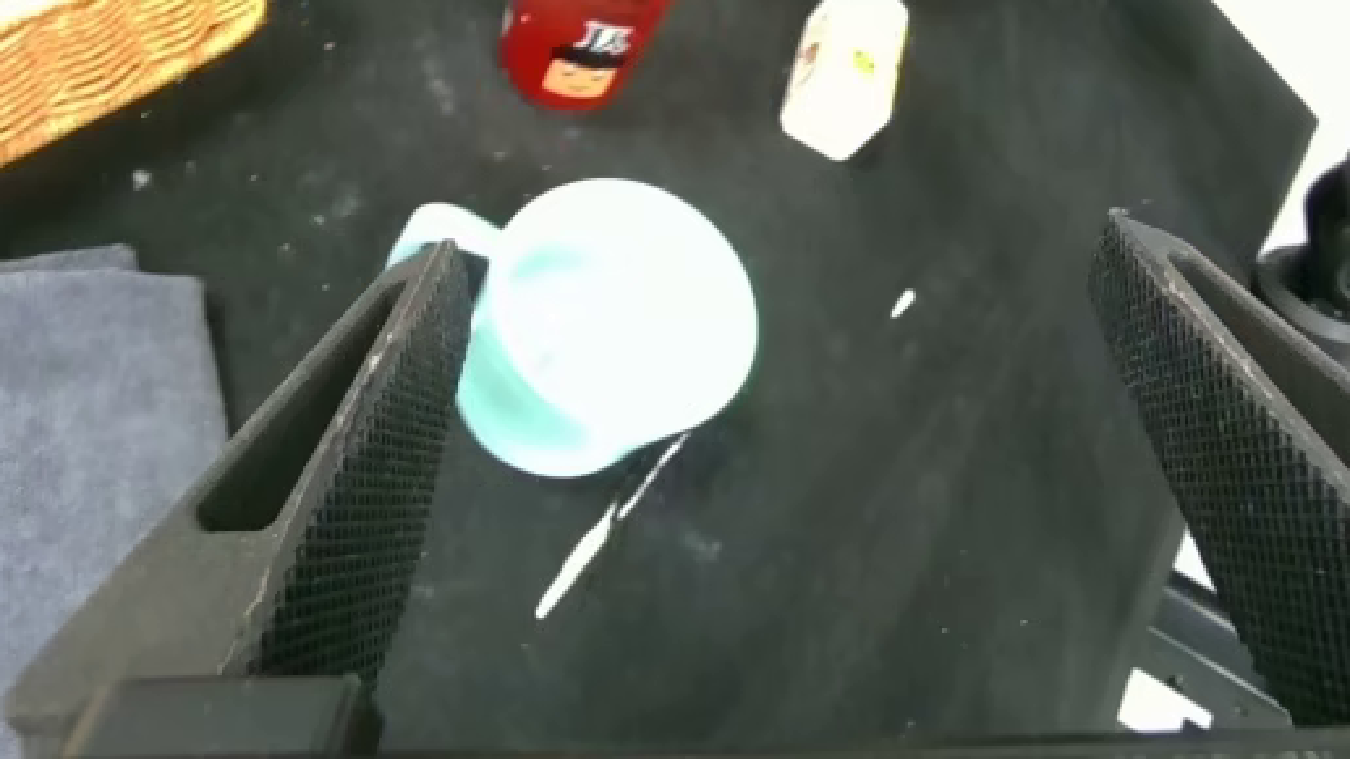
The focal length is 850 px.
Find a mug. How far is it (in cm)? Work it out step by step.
Pixel: (603, 328)
Edge pixels: (538, 197), (649, 443)
Apparent size = √((649 - 538)² + (443 - 197)²) = 270 px
Real size ≈ 7.7 cm
Depth = focal length × real size / apparent size = 850 × 7.7 / 270 = 24.2 cm
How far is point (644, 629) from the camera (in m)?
0.302
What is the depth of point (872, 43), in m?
0.420
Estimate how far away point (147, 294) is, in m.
0.253
